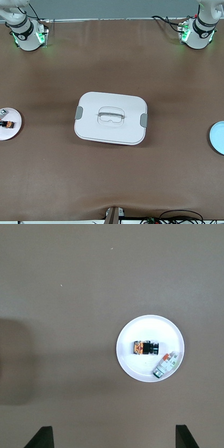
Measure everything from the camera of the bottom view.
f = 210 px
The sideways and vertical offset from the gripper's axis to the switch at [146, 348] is 6.3 cm to the right and 2.7 cm up.
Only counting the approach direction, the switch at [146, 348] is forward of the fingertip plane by 39.5 cm.
